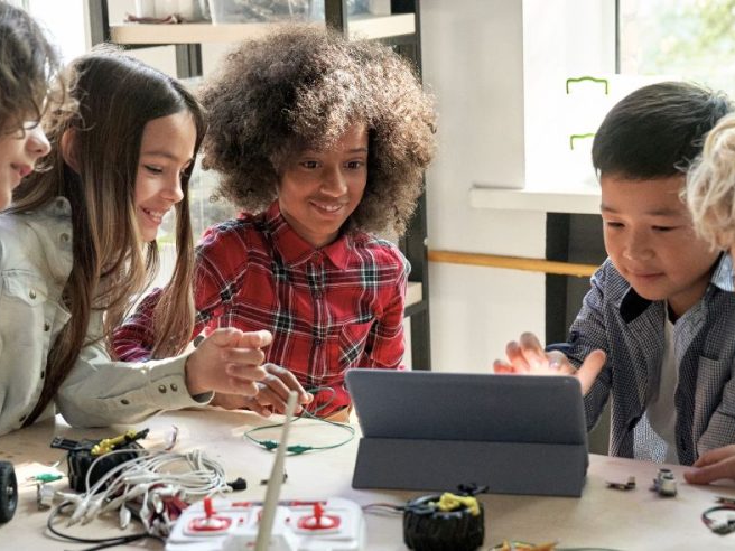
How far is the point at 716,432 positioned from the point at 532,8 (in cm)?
139

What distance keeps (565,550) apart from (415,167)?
1.17m

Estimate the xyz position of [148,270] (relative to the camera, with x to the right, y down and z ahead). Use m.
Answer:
(-0.34, -0.01, 1.87)

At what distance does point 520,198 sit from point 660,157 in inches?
45.5

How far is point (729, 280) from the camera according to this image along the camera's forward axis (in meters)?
1.55

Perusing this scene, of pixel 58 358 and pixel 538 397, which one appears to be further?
pixel 58 358

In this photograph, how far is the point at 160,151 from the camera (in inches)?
68.5

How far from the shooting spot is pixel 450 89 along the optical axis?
2783 millimetres

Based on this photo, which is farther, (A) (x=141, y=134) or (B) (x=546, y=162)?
(B) (x=546, y=162)

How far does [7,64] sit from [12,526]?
0.49m

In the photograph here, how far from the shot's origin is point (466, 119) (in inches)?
110

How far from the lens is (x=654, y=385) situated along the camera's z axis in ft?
5.42

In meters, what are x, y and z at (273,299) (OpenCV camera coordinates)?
(-0.16, 0.04, 2.06)

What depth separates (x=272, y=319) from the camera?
2.06 metres

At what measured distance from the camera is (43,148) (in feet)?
4.53

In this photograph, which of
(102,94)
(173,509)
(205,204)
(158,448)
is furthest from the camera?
(205,204)

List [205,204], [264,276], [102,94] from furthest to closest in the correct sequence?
[205,204] > [264,276] > [102,94]

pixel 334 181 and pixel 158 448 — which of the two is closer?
pixel 158 448

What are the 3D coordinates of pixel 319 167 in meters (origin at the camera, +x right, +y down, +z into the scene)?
(-0.08, -0.18, 2.03)

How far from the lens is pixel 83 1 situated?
9.80ft

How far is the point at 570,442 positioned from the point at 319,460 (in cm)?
29

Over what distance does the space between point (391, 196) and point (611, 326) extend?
1.99 feet

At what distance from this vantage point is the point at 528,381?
124 cm
